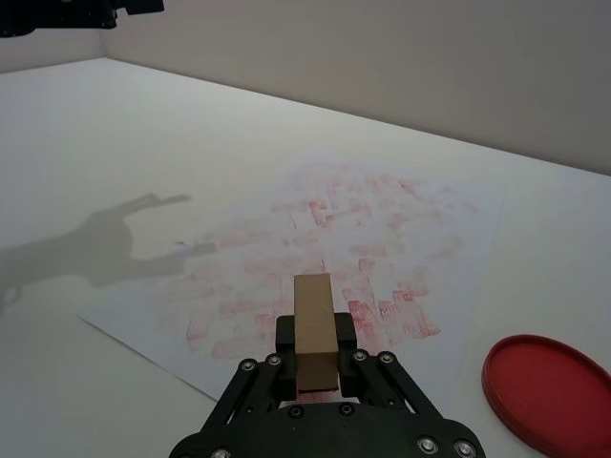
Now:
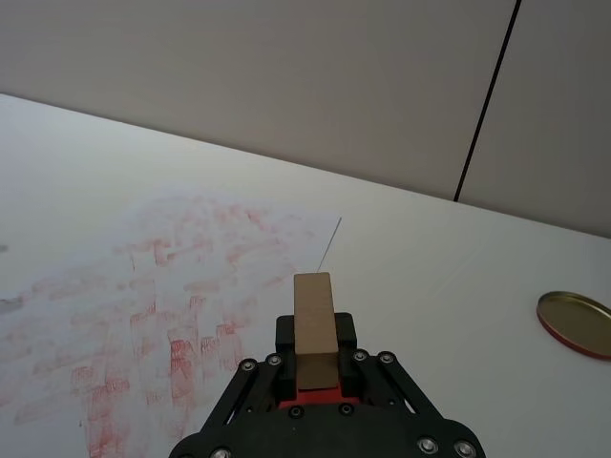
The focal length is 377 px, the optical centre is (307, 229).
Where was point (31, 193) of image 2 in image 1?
[187, 151]
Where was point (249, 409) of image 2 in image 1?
on the gripper
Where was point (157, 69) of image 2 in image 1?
[297, 39]
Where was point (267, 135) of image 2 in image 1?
[407, 108]
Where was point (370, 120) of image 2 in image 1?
[536, 90]
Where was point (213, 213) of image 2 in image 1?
[363, 180]
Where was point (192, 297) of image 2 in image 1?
[359, 259]
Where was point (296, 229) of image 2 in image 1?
[456, 202]
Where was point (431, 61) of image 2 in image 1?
out of view
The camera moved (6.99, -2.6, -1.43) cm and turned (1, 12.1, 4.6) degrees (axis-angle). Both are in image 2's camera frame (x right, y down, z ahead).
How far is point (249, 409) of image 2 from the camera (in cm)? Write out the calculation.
Same point in image 1: it moves with the camera, so can't triangulate
Depth ≈ 12.1 cm
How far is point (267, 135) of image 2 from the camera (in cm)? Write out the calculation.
Same point in image 1: (407, 108)
Lens distortion: small
Without the rotation = (407, 108) rotated by (-1, -12.1, -4.6) degrees = (316, 114)
Shift in x = 316 − 267 = 49 px
Pixels from centre = 316 − 307 = 9 px
Depth = (focal length × move right − pixels from centre × move ahead) ÷ shift = (377 × 6.99 − 9 × (-1.43)) ÷ 49 = (2635.23 − (-12.87)) ÷ 49 = 2648.1 ÷ 49 = 54.0 cm
